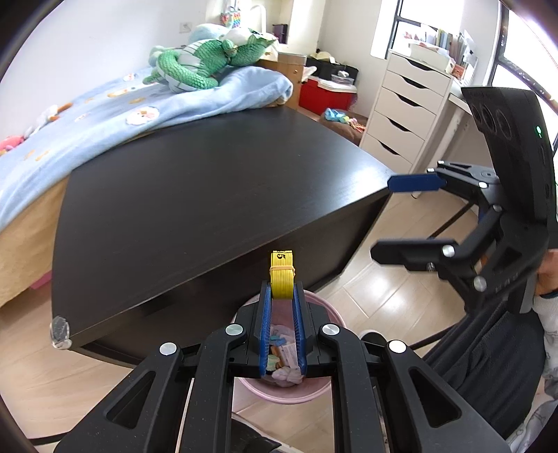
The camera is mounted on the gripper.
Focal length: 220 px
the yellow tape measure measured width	0.5 inches.
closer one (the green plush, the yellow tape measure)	The yellow tape measure.
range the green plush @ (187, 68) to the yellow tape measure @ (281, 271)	24.7 inches.
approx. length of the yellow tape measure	1.1 inches.
